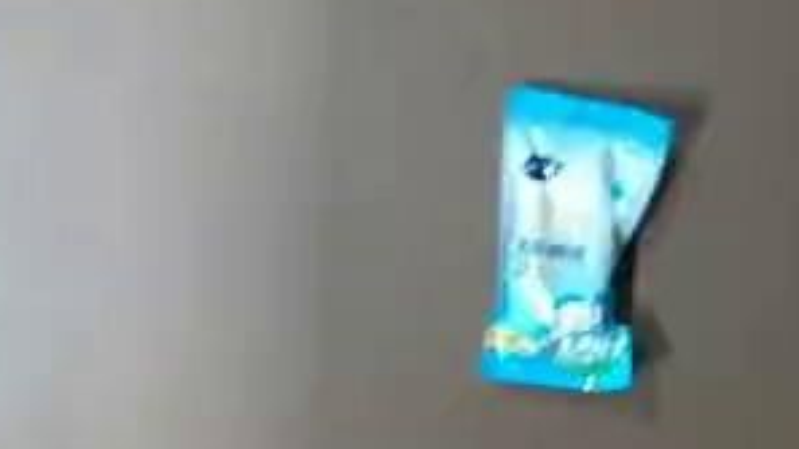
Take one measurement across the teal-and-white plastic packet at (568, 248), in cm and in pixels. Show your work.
Actual size ≈ 17.0 cm
Opposite edges: (545, 386), (593, 100)
Size in pixels = √((593 − 545)² + (386 − 100)²) = 290 px
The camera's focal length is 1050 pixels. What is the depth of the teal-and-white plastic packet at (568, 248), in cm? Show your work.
Depth = focal length × actual size ÷ size in pixels = 1050 × 17.0 ÷ 290 = 61.6 cm
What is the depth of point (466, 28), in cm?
59.8
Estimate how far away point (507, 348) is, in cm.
62.1
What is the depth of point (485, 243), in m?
0.62
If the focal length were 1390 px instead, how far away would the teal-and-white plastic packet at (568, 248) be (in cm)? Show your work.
Depth = focal length × actual size ÷ size in pixels = 1390 × 17.0 ÷ 290 = 81.5 cm
